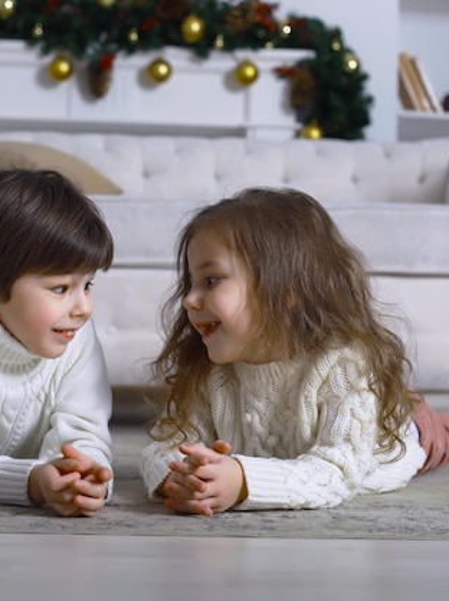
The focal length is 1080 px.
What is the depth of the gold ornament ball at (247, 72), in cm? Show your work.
Endpoints: (255, 64), (237, 82)
Physical size ~ 9.9 cm
Apparent size = sqrt((255 - 237)**2 + (82 - 64)**2) = 25 px
Distance = focal length * physical size / apparent size = 1080 * 9.9 / 25 = 427.7 cm
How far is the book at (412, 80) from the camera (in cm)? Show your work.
Endpoints: (400, 52), (422, 111)
Physical size ~ 25.5 cm
Apparent size = sqrt((422 - 400)**2 + (111 - 52)**2) = 63 px
Distance = focal length * physical size / apparent size = 1080 * 25.5 / 63 = 437.1 cm
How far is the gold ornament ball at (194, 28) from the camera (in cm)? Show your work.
Endpoints: (192, 14), (192, 43)
Physical size ~ 11.2 cm
Apparent size = 43 - 14 = 29 px
Distance = focal length * physical size / apparent size = 1080 * 11.2 / 29 = 417.1 cm
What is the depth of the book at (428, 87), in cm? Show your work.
Endpoints: (412, 55), (439, 112)
Physical size ~ 25.6 cm
Apparent size = sqrt((439 - 412)**2 + (112 - 55)**2) = 63 px
Distance = focal length * physical size / apparent size = 1080 * 25.6 / 63 = 438.9 cm
